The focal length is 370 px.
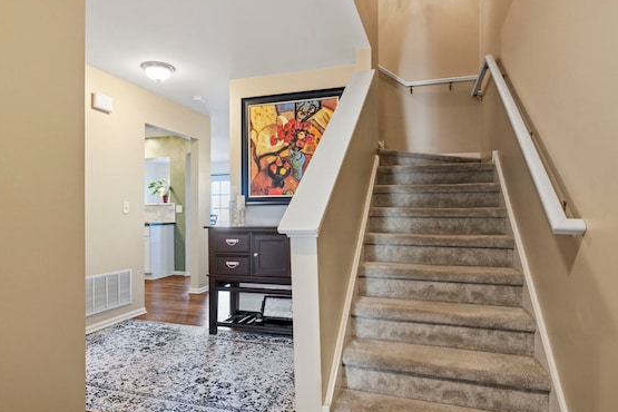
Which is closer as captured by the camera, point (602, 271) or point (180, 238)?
point (602, 271)

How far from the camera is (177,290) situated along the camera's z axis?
17.6 ft

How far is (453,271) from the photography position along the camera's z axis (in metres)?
2.21

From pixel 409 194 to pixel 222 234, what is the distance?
1.67 meters

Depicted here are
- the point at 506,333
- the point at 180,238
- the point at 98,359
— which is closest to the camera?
the point at 506,333

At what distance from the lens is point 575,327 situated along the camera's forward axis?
144 centimetres

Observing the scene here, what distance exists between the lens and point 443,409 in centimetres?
168

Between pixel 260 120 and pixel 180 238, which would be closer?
pixel 260 120

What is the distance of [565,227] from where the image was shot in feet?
4.47

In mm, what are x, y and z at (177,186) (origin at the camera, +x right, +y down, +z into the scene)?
(-2261, -332, 6333)

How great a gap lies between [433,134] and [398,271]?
251cm

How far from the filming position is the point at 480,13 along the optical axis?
4.05m

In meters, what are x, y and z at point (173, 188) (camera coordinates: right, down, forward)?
(-2.38, -0.30, 6.44)

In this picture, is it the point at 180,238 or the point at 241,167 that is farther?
the point at 180,238

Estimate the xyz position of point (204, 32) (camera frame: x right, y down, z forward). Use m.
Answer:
(-0.82, -1.35, 2.90)

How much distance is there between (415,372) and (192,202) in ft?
14.0

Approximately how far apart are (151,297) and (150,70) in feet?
9.57

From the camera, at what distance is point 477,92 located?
364cm

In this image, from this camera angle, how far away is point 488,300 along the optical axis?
2.10m

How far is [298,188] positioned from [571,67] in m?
1.23

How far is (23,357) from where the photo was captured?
1535 mm

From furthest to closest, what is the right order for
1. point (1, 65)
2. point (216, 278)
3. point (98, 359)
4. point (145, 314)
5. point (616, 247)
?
point (145, 314)
point (216, 278)
point (98, 359)
point (1, 65)
point (616, 247)

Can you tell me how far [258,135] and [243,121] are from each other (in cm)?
24
